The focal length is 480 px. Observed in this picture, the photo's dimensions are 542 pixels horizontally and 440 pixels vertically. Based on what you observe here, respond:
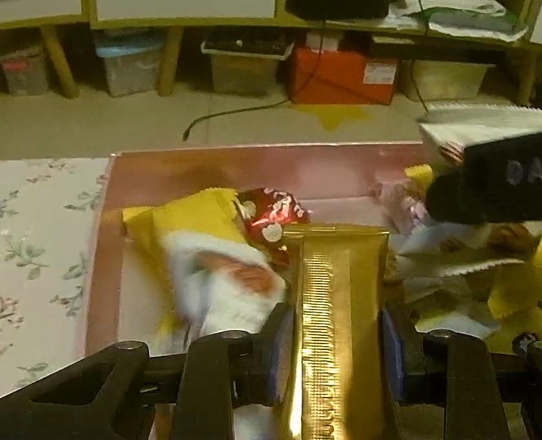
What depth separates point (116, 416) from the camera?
0.241 feet

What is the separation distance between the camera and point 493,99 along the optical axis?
43.13 inches

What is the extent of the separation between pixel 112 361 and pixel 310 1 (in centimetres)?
89.7

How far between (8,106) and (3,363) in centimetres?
95.5

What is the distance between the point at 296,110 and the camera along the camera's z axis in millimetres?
1015

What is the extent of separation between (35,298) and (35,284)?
0.034 feet

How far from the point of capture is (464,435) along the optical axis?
6.3 centimetres

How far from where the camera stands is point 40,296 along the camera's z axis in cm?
25.8

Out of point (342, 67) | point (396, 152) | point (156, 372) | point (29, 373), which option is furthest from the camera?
point (342, 67)

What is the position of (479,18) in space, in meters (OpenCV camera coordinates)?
(0.423, -0.421, 0.871)

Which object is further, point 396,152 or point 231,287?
point 396,152

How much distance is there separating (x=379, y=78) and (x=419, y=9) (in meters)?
0.18

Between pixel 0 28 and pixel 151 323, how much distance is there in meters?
0.91

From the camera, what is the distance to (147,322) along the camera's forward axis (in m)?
0.25

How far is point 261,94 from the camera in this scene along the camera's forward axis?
1048 mm

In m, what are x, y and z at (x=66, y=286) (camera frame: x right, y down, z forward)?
(-0.121, 0.039, 0.265)

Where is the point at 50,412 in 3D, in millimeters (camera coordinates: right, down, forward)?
(-38, 32, 71)

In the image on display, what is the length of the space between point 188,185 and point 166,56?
75.8 cm

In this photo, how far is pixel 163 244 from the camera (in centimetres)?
22.5

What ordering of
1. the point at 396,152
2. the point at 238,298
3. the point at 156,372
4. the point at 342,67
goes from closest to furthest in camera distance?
1. the point at 156,372
2. the point at 238,298
3. the point at 396,152
4. the point at 342,67

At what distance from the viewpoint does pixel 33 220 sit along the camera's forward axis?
300 millimetres

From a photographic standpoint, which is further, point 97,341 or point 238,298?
point 97,341

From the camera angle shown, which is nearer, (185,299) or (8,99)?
(185,299)
